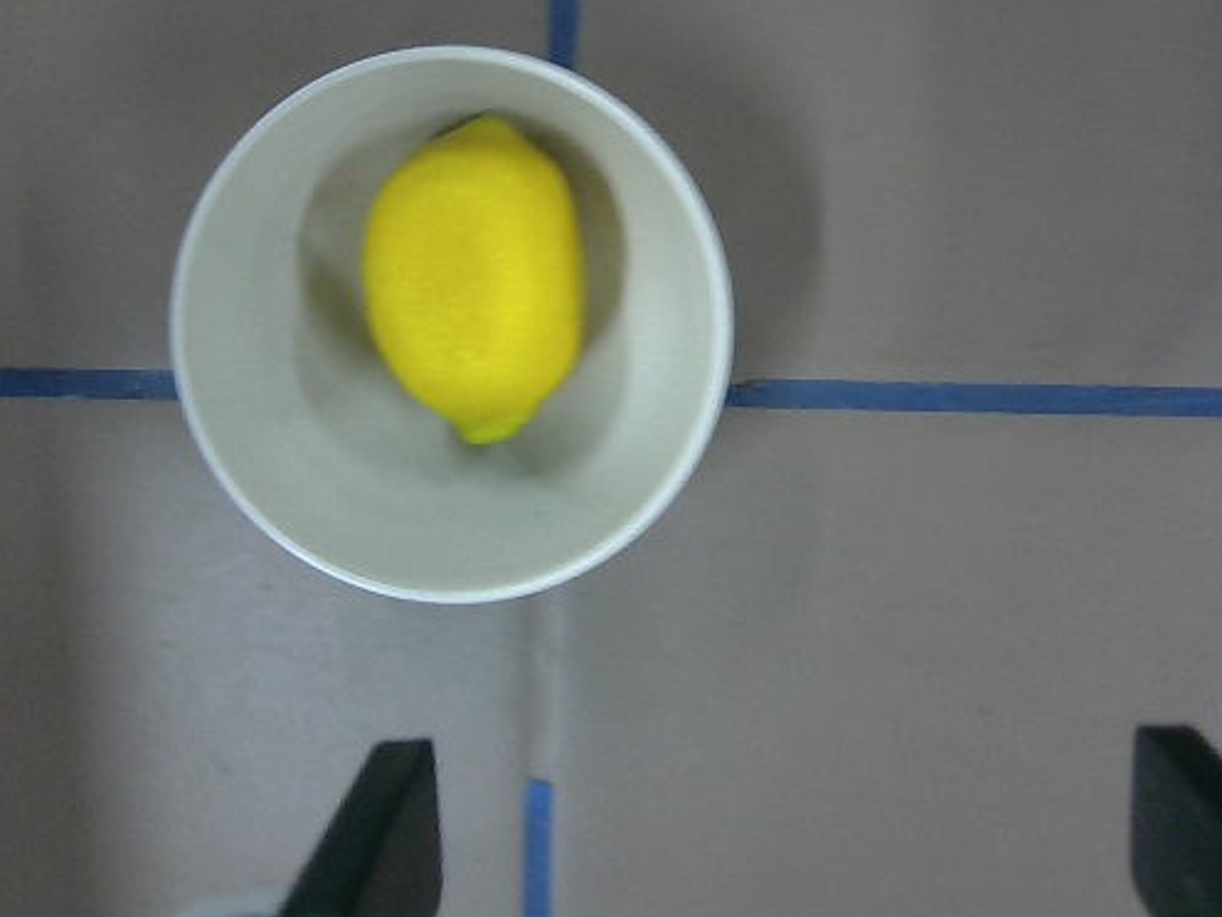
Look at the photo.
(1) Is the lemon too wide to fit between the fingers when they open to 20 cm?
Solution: No
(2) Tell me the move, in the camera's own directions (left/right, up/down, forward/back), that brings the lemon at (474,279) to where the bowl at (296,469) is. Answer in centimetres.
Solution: Left 5.6 cm, down 5.6 cm, forward 1.7 cm
